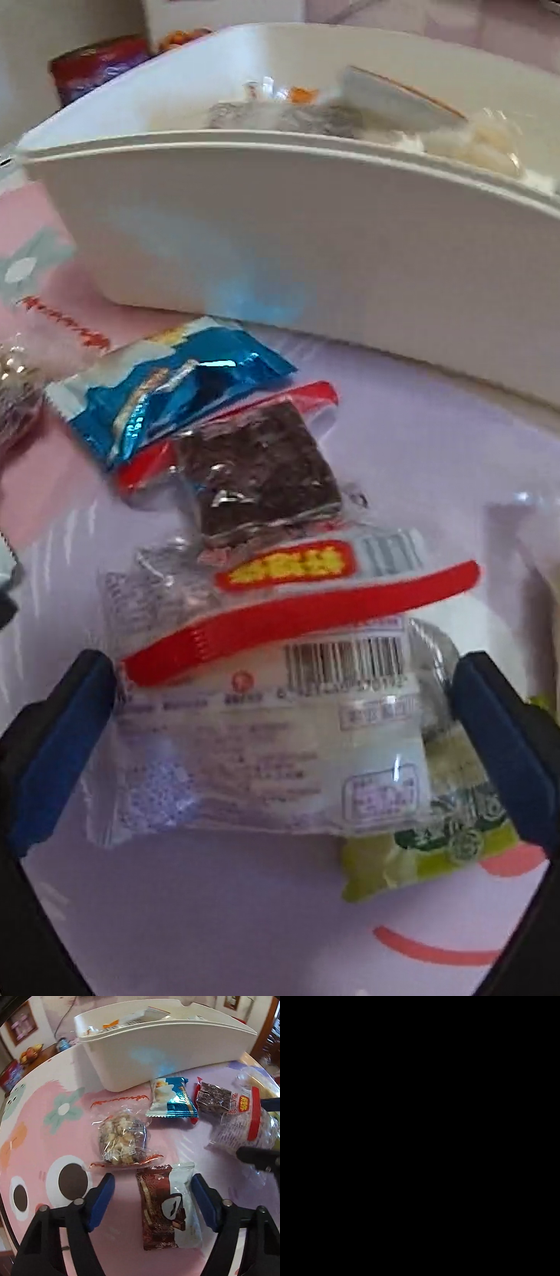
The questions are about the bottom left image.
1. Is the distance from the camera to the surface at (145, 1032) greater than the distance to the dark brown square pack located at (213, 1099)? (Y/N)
N.
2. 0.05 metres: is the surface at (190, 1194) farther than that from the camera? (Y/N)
Y.
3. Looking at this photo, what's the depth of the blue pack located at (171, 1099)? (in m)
0.123
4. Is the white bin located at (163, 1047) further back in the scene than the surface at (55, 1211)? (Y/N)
Y.
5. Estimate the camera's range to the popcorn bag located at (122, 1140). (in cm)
10.5
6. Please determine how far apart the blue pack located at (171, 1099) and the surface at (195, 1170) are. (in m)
0.074
